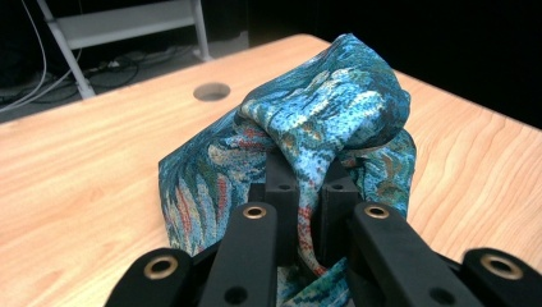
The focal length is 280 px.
Pixel (467, 164) is at a depth of 27.3 centimetres.
The depth of pixel (284, 23) is 124.2 centimetres.
Pixel (450, 44) lies at roughly 88.2 centimetres from the camera.
From the viewpoint of this photo, the cloth @ (332, 120) is 9.1 centimetres away.
